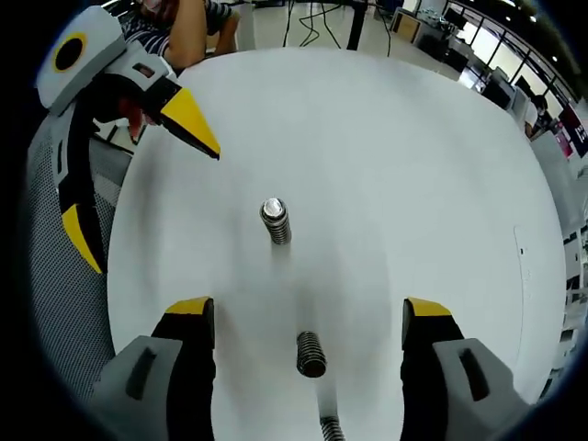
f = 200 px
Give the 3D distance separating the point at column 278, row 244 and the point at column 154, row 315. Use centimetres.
Roughly 13.8 centimetres.

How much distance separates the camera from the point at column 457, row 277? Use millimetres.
146 millimetres, roughly.

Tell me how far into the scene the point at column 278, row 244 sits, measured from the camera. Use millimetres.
Approximately 154 millimetres.

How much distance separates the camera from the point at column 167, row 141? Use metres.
Its depth is about 0.195 metres.

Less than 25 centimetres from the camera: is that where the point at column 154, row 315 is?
yep

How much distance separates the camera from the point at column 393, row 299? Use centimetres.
14.0 centimetres or so.

